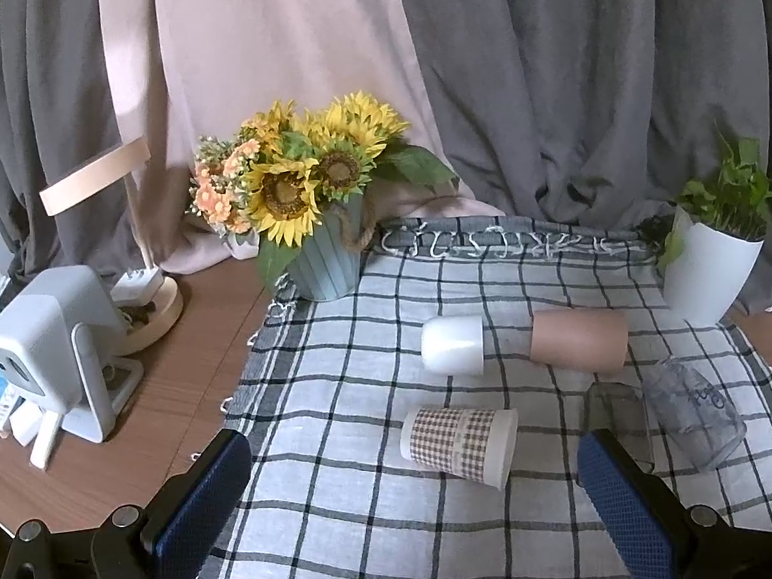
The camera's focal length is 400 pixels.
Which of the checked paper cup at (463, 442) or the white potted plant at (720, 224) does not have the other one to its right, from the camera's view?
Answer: the white potted plant
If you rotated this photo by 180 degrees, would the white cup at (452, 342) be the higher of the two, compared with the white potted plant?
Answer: yes
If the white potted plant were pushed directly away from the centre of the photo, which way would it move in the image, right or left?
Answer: right
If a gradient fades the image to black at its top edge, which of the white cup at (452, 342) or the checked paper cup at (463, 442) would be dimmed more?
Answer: the white cup
